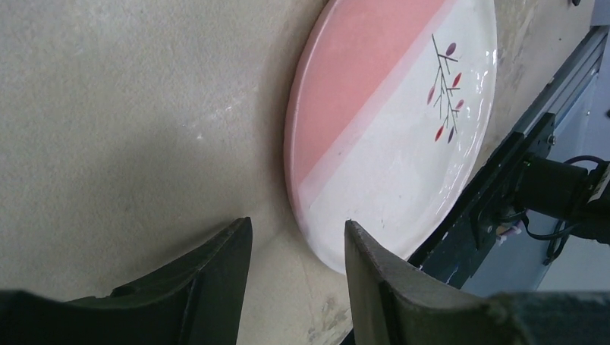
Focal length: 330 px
When you look at this picture and think about how far things are from the camera, which would you say is nearer, the surface at (x=145, y=83) or the surface at (x=435, y=23)?
surface at (x=145, y=83)
When you look at this picture and think about how far things are from the camera, which would you say is nearer, the surface at (x=454, y=155) or the surface at (x=404, y=35)?
surface at (x=404, y=35)
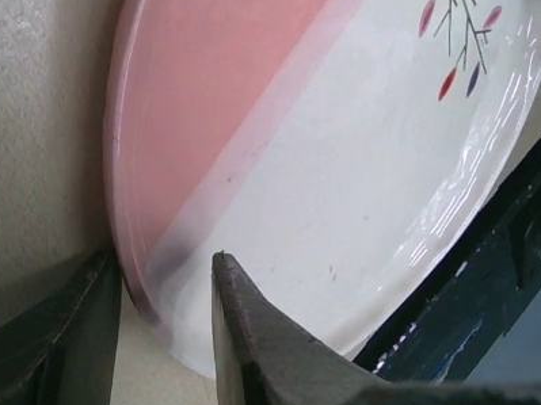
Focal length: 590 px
When you look at this picture and think about how far things are from the camera, which would you say is nearer, the surface at (x=10, y=168) or the surface at (x=419, y=42)?
surface at (x=10, y=168)
When you look at this picture and think about how far things are from the camera, which would you say is nearer, the surface at (x=525, y=279) or the surface at (x=361, y=191)?
surface at (x=361, y=191)
